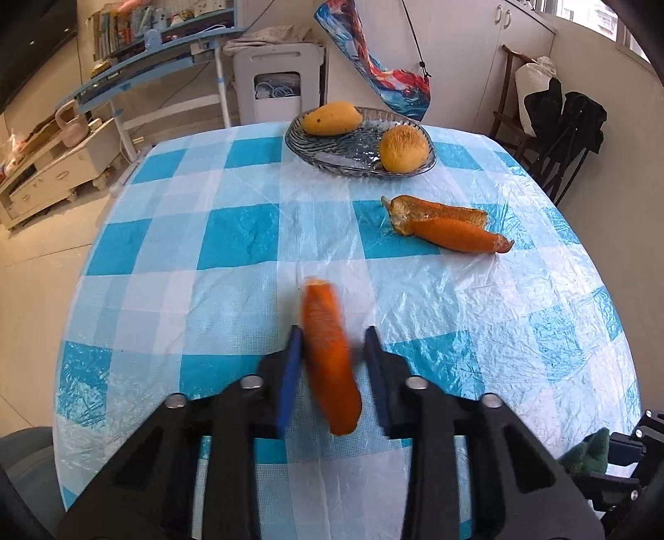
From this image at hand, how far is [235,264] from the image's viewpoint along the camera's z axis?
0.491ft

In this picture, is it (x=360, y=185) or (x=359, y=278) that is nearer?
(x=359, y=278)

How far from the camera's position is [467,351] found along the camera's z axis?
0.404 feet

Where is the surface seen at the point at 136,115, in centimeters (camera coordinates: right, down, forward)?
(-105.2, -84.1, 89.2)

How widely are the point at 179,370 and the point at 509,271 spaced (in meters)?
0.223

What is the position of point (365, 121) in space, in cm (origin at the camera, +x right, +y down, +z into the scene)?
(4.1, -17.2, 25.8)

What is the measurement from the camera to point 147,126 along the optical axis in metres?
1.004

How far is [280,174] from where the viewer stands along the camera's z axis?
204 mm

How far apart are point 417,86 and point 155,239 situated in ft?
3.754

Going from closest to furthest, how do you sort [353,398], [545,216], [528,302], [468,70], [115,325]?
[353,398], [115,325], [528,302], [545,216], [468,70]

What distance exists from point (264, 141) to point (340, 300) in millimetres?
195

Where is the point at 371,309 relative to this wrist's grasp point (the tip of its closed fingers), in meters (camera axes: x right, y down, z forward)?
(0.023, -0.013, 0.007)

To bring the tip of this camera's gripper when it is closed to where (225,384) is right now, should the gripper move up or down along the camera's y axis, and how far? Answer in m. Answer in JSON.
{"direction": "down", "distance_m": 0.021}

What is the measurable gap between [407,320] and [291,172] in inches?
6.01

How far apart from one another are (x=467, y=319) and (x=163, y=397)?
0.573 ft

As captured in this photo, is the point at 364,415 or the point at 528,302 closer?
the point at 364,415

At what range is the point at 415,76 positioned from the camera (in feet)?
2.683

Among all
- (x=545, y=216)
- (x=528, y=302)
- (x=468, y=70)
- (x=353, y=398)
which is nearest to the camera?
(x=353, y=398)

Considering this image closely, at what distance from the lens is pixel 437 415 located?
62 millimetres

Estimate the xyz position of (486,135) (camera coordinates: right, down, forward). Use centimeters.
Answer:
(87.6, -75.3, 109.2)

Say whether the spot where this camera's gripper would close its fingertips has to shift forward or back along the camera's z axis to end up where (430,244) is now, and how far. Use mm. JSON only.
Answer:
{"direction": "forward", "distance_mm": 37}

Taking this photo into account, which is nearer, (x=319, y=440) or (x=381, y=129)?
(x=319, y=440)

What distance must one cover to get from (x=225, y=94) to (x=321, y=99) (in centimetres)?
43.1

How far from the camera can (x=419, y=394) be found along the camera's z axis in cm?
7.2

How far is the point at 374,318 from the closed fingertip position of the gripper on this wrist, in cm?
2.6

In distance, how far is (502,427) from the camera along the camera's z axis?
0.170ft

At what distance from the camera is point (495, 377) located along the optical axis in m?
0.113
